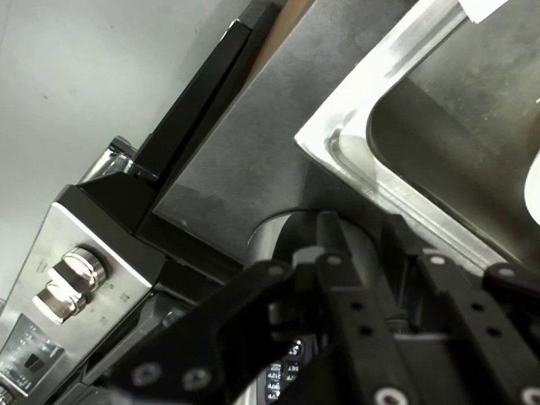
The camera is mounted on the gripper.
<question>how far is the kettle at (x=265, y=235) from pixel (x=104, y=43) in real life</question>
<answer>They're about 1.218 metres apart.</answer>
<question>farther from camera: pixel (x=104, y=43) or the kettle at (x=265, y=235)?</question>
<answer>Farther: pixel (x=104, y=43)</answer>
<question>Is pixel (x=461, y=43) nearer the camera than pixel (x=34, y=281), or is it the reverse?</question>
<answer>Pixel (x=461, y=43) is nearer the lens.</answer>
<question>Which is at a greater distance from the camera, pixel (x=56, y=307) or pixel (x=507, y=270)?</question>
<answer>The farther one is pixel (x=56, y=307).</answer>
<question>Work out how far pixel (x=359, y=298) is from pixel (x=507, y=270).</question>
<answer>I'd say 0.050 metres.</answer>
